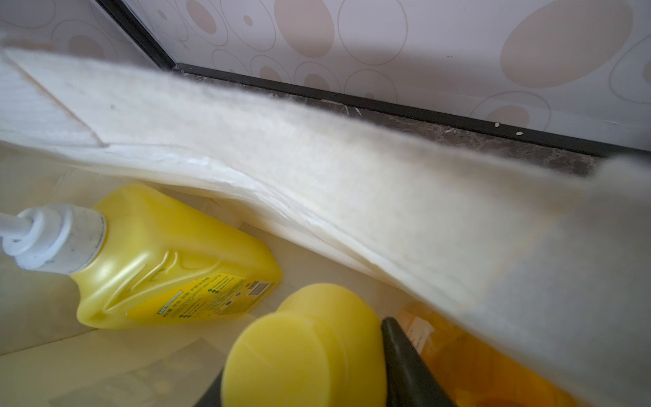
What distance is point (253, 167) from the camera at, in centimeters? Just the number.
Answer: 6.1
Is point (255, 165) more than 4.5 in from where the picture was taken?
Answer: no
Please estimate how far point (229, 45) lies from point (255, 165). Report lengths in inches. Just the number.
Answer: 20.8
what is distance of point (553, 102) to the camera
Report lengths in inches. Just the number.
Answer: 12.2
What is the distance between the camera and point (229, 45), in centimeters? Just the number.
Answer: 46.6
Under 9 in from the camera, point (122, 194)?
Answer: yes
